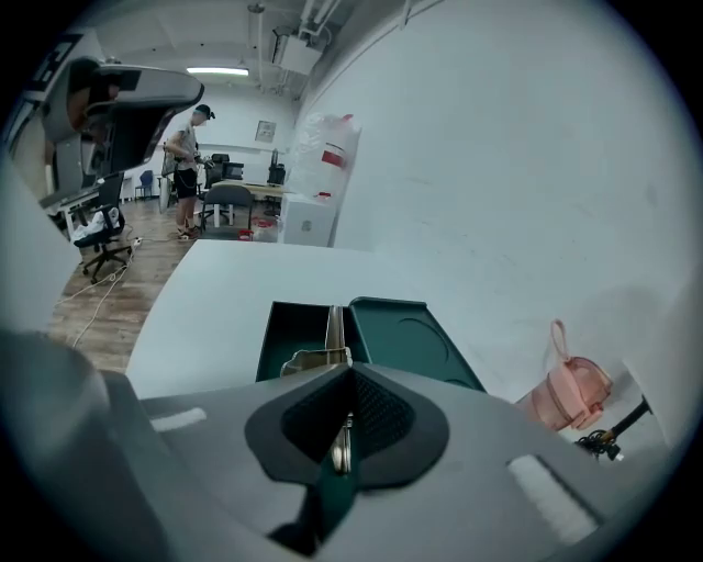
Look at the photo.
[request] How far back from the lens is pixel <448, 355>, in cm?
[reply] 20.2 cm.
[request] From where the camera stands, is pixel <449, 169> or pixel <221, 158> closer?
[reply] Pixel <449, 169>.
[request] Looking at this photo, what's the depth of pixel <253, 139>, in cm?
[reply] 357.8 cm.
